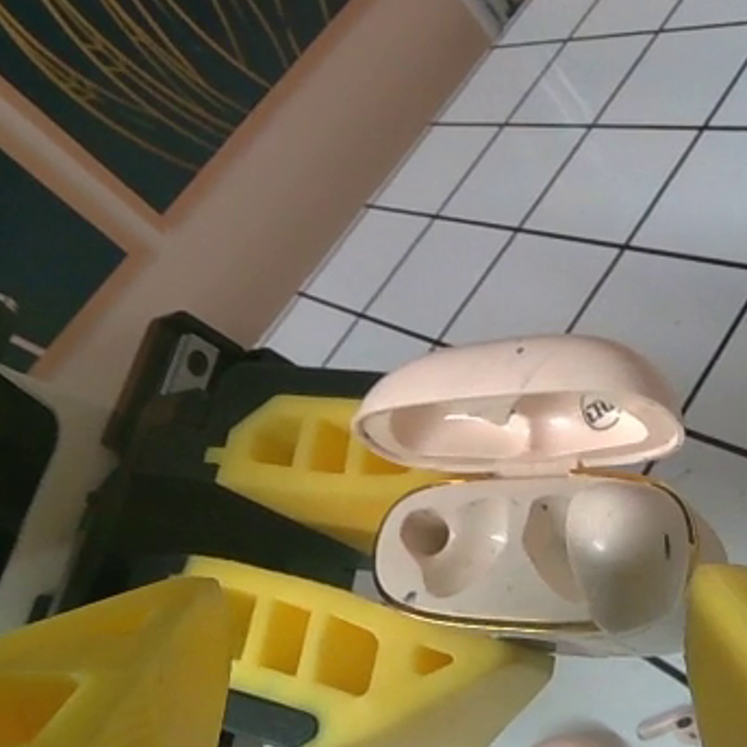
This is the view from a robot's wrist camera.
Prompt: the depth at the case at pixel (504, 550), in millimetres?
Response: About 127 mm

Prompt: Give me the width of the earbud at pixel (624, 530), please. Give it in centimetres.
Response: About 1.5 cm

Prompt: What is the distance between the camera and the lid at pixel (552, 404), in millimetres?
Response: About 124 mm

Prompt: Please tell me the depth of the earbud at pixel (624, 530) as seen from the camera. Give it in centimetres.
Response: About 11.0 cm

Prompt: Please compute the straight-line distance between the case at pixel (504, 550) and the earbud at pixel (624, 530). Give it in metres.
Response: About 0.023 m

